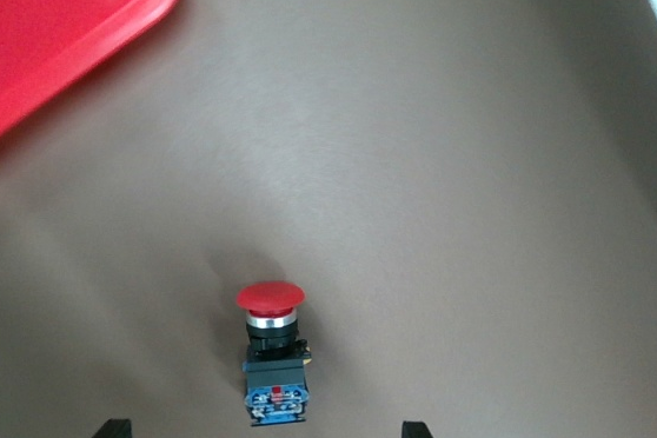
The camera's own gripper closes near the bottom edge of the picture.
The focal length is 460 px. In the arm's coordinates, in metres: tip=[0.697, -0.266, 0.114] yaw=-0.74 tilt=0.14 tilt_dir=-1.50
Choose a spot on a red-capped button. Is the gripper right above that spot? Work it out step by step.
Red-capped button: at (276, 297)
Spot straight below the gripper: (261, 342)
Gap right in the image ≈ 0.008 m
Gap up in the image ≈ 0.024 m
Image right, in the arm's axes = (cos(yaw), sin(yaw)) = (cos(-0.74), sin(-0.74)) = (0.738, -0.674)
Image up, in the arm's axes = (-sin(yaw), cos(yaw)) = (0.674, 0.738)
Move = gap right * image right + gap up * image up = 0.008 * (0.738, -0.674) + 0.024 * (0.674, 0.738) = (0.022, 0.012) m
New position = tip + move = (0.697, -0.266) + (0.022, 0.012) = (0.719, -0.254) m
Distance to move = sqrt(0.022^2 + 0.012^2) = 0.025 m
Lined up (within 0.02 m)? 0.025 >= 0.02, so no
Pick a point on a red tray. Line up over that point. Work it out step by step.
Red tray: at (6, 38)
Spot straight below the gripper: (261, 342)
Gap right in the image ≈ -0.130 m
Gap up in the image ≈ 0.164 m
Image right, in the arm's axes = (cos(yaw), sin(yaw)) = (cos(-0.74), sin(-0.74)) = (0.738, -0.674)
Image up, in the arm's axes = (-sin(yaw), cos(yaw)) = (0.674, 0.738)
Move = gap right * image right + gap up * image up = -0.130 * (0.738, -0.674) + 0.164 * (0.674, 0.738) = (0.015, 0.209) m
New position = tip + move = (0.697, -0.266) + (0.015, 0.209) = (0.712, -0.057) m
Distance to move = sqrt(0.015^2 + 0.209^2) = 0.210 m
Lined up to begin with (within 0.02 m)? 0.210 >= 0.02, so no
